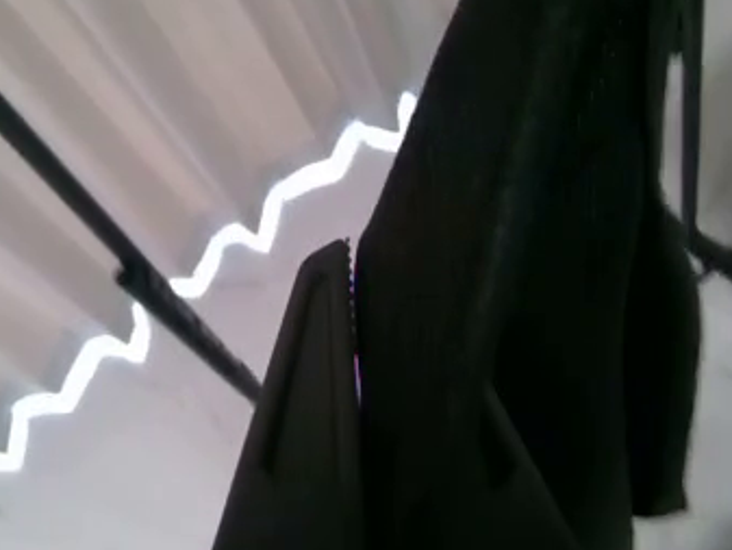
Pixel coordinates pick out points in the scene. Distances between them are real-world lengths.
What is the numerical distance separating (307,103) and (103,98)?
1.519 feet

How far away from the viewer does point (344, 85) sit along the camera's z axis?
62.05 inches

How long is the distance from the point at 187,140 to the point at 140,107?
130mm

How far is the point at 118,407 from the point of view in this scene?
57.94 inches

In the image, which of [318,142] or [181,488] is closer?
[181,488]

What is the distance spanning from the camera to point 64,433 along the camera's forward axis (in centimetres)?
147.3

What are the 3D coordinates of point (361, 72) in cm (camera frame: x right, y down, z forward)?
(-1.4, -44.1, 156.3)

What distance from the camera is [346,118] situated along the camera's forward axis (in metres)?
1.64

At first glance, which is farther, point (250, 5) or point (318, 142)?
point (318, 142)

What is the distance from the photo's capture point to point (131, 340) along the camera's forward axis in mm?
1545

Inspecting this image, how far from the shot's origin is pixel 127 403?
1470 mm

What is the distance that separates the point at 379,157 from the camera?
1.64m

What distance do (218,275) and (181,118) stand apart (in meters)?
0.39

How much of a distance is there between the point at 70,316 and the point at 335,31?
81.6 centimetres

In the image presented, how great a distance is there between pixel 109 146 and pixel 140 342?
464 millimetres

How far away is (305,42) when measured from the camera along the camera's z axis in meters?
1.45

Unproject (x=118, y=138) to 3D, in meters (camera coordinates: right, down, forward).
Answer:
(-0.469, -0.258, 1.300)

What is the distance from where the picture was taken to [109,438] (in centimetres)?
143.7

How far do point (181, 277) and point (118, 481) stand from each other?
1.528 feet

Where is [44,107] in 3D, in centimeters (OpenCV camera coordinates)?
(-55.3, -28.7, 116.9)
